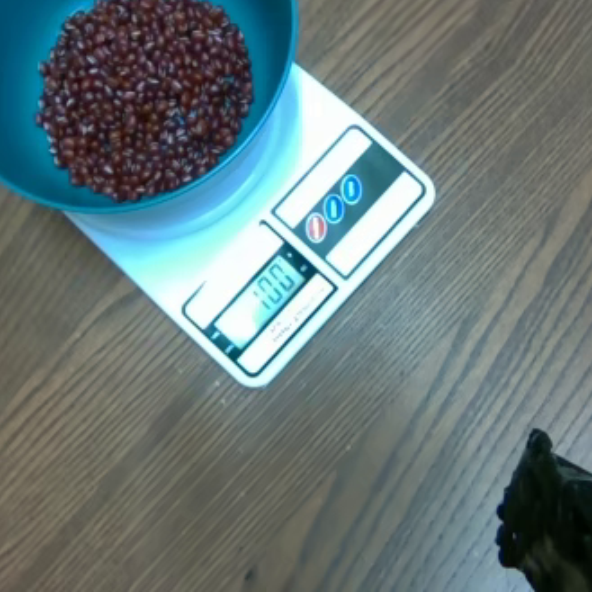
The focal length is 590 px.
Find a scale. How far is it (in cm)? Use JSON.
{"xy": [251, 252], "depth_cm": 32.1}
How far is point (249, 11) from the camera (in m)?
0.30
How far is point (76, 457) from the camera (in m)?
0.34
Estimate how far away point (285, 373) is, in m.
0.33
